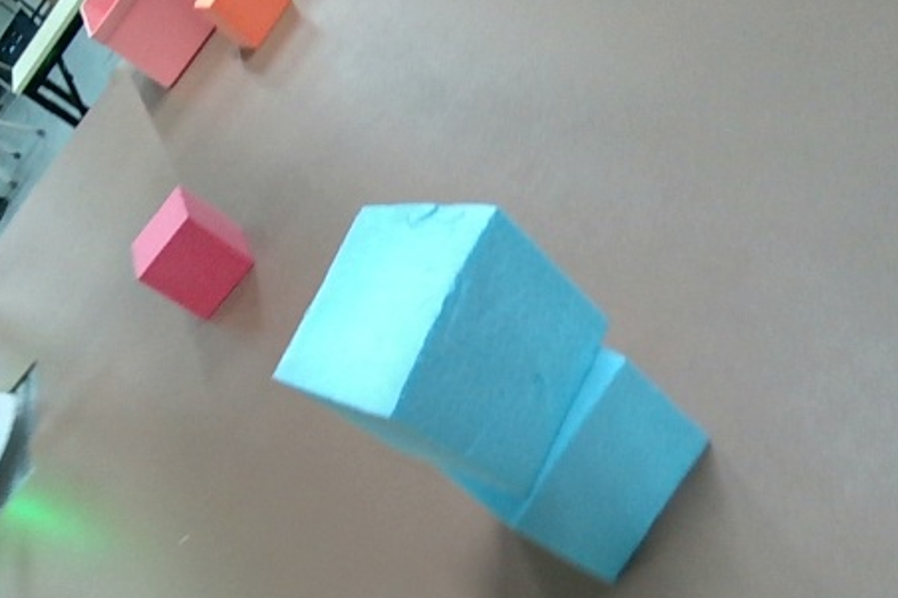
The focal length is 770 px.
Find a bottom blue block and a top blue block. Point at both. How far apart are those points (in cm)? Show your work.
Bottom blue block: pixel (618, 469), depth ≈ 23.9 cm
Top blue block: pixel (446, 352), depth ≈ 19.4 cm
Gap across the image ≈ 6.5 cm
Depth gap = 23.9 − 19.4 = 4.5 cm
Total distance = √(gap across the image² + depth gap²) = √(6.5² + 4.5²) = 7.9 cm
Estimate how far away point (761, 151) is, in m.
0.296
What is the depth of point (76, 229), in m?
0.966
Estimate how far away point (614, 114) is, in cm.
36.5
